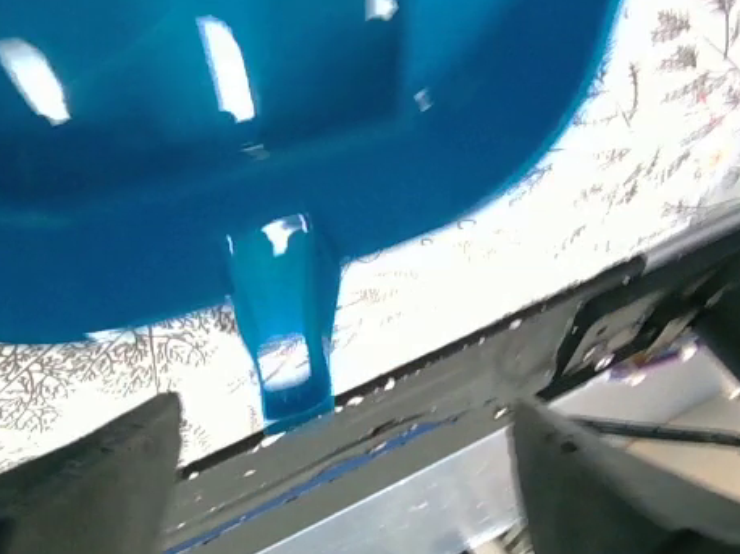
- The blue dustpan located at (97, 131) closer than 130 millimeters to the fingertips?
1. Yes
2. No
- 1.
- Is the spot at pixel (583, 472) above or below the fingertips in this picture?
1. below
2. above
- 1.
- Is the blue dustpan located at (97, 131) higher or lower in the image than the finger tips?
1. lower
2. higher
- 2.
